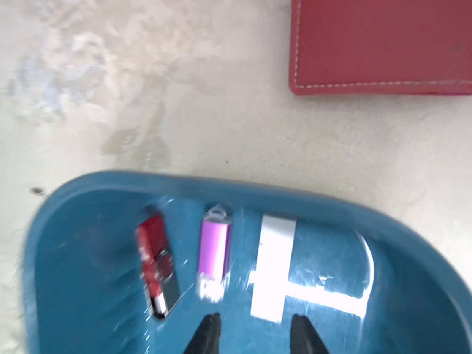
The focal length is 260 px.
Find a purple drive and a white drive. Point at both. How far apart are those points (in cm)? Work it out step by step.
Purple drive: at (214, 252), depth ≈ 14.8 cm
White drive: at (273, 267), depth ≈ 14.8 cm
Difference in the image plane ≈ 3.5 cm
Depth difference = 14.8 - 14.8 = 0.0 cm
Total distance = √(difference in the image plane² + depth difference²) = √(3.5² + 0.0²) = 3.5 cm
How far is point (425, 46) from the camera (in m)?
0.101
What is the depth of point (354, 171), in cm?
13.0
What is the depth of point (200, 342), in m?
0.079
